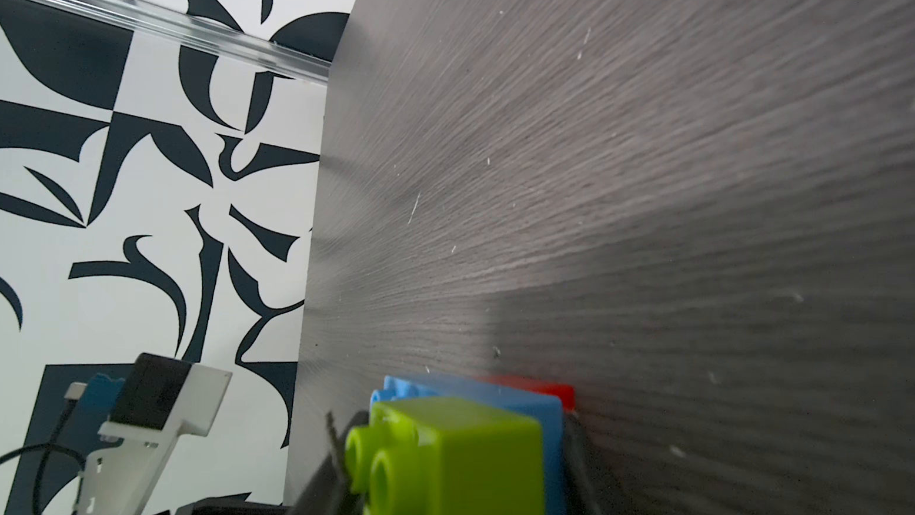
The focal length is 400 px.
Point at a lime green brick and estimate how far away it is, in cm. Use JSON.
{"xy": [447, 457], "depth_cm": 6.4}
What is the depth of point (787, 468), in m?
0.065
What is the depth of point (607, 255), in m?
0.105
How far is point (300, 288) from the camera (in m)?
0.680
